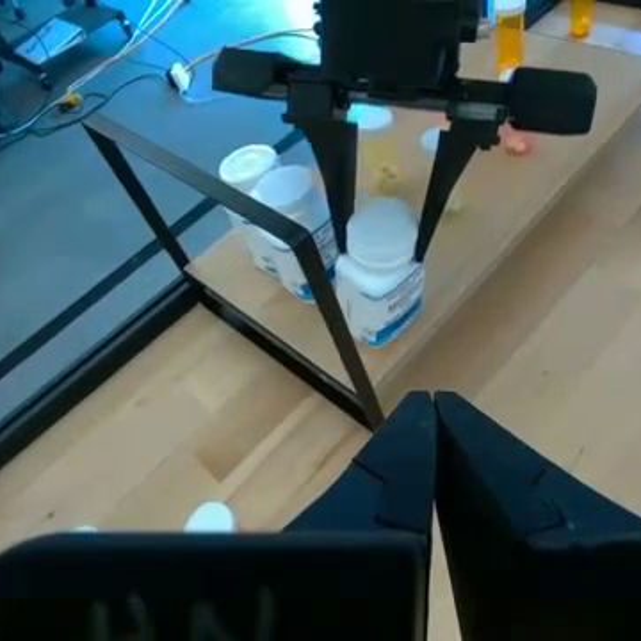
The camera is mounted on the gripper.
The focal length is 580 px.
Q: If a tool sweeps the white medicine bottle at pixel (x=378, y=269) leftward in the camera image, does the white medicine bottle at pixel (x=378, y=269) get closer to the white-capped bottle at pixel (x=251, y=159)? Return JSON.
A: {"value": "yes"}
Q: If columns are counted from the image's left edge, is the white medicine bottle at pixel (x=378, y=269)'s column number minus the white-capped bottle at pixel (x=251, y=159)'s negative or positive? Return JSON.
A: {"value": "positive"}
